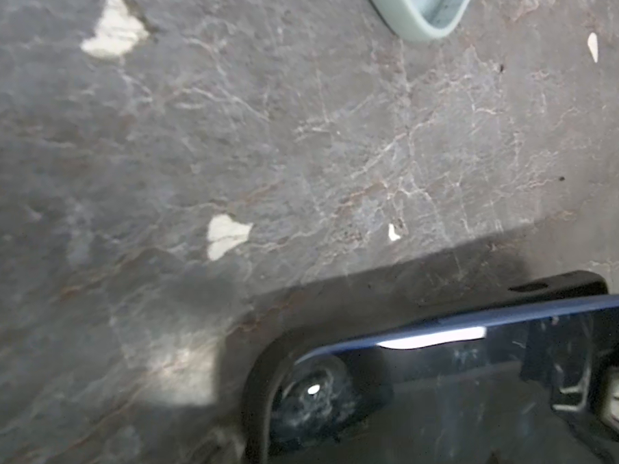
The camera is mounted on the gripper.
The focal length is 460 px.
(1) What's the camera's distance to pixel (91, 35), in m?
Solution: 0.082
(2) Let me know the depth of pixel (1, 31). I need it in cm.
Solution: 7.6
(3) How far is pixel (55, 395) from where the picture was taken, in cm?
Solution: 8.7
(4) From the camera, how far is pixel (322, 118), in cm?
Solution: 11.0
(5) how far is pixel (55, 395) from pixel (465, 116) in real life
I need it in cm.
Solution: 12.4
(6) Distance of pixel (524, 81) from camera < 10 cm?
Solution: No.
